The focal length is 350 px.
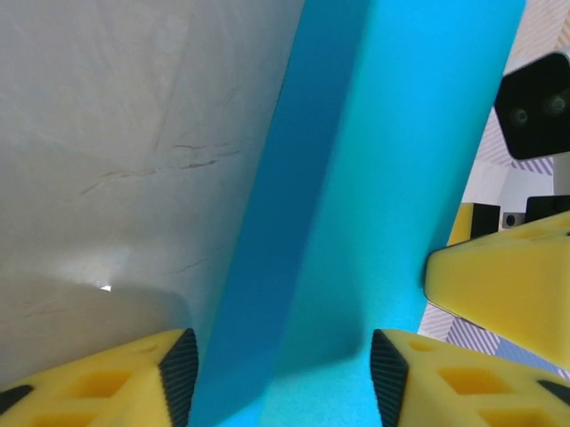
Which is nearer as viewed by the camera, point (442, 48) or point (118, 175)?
point (118, 175)

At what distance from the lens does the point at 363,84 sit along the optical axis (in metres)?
0.079

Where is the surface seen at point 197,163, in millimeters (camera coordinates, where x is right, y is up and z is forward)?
(-20, 12, 83)

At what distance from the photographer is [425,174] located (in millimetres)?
102

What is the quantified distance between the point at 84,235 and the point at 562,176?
0.638 feet

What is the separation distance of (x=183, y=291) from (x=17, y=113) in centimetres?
5.6

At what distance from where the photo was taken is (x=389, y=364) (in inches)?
3.09

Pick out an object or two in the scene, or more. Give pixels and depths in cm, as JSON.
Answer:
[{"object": "paper", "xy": [356, 179], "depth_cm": 8.6}]

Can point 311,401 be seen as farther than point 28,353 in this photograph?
Yes

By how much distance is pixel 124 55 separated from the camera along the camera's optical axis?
63 mm

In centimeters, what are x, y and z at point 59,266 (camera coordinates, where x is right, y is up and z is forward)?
(-4.2, -1.0, 6.6)

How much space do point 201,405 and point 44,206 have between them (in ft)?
0.234

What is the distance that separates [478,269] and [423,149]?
0.037 metres

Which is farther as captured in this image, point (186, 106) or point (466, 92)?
point (466, 92)

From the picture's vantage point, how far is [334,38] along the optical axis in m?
0.083

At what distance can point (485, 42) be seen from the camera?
105mm

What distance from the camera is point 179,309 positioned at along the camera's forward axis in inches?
3.70

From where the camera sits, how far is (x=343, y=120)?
79 mm
